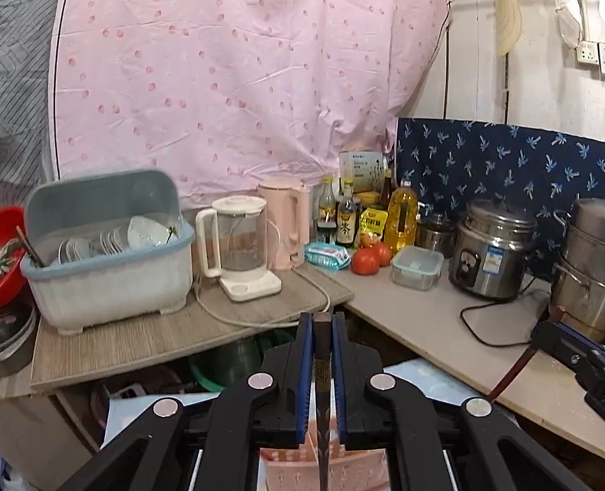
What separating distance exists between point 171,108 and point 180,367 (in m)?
0.742

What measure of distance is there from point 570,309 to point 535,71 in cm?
87.6

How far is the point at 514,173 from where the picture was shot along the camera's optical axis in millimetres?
871

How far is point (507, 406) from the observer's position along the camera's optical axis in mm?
449

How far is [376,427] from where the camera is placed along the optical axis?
62 mm

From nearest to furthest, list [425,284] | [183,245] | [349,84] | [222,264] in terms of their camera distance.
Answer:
[183,245], [222,264], [425,284], [349,84]

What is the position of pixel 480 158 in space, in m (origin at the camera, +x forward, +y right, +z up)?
(0.976, 0.652, 0.322)

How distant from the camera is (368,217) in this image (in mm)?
1109

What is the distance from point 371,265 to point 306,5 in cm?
93.5

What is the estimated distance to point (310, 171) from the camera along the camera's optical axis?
112.2cm

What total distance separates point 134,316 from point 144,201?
29.2 centimetres

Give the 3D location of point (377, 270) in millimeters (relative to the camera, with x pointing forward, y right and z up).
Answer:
(964, 237, -79)

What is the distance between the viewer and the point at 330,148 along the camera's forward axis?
1170mm

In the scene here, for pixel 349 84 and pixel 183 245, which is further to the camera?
pixel 349 84

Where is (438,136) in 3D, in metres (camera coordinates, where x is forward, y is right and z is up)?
(1.108, 0.541, 0.441)

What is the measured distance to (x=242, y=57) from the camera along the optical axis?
2.597ft

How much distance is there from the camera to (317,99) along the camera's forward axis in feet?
3.378

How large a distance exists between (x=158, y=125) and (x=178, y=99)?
90mm

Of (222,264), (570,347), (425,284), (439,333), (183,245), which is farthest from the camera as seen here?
(425,284)

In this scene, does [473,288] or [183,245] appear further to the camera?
[473,288]

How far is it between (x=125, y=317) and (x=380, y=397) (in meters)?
0.706

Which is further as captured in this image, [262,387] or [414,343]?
[414,343]

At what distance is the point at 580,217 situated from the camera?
1.590 ft
